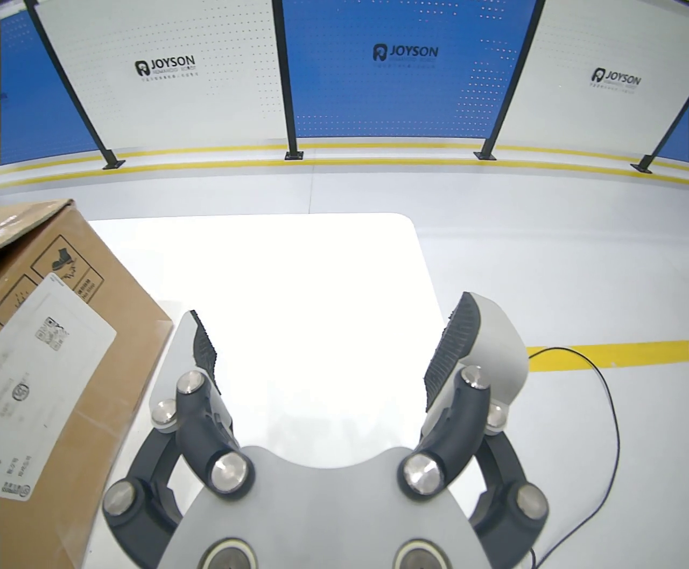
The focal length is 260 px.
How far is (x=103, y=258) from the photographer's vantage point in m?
0.215

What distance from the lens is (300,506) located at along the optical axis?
0.053 m

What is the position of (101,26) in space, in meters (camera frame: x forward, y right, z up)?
(1.350, -1.408, 1.564)

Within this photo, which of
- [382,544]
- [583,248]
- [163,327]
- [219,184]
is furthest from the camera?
[219,184]

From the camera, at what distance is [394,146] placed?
201.6 centimetres

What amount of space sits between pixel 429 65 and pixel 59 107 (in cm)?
256.9

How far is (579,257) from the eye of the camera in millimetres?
1234

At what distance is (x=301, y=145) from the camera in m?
2.011

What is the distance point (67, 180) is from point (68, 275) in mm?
2636

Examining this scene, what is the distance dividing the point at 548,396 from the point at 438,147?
1.890 metres

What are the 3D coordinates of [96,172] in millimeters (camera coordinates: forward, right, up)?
(1907, -1848, 871)

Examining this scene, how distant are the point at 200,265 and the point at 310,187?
1423 millimetres

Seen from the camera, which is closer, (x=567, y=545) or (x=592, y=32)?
(x=567, y=545)

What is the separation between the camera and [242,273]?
1.165ft

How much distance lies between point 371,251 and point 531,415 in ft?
2.480

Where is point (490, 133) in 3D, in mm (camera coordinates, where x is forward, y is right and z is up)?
(1908, 1180, 1156)

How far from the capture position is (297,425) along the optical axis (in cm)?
23.3

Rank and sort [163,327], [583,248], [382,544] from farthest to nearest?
[583,248] > [163,327] > [382,544]

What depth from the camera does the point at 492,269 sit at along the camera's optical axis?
1.178 metres

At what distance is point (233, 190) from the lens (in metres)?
1.669

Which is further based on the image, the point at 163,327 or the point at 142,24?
the point at 142,24

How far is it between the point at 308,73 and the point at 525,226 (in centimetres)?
163.8

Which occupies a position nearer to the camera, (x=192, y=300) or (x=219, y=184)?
(x=192, y=300)
